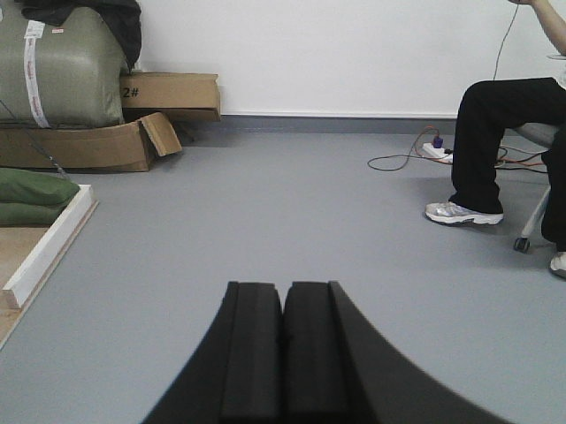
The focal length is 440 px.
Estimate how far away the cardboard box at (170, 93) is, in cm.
241.5
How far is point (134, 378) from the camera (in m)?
1.164
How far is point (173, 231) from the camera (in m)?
1.768
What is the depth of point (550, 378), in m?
1.189
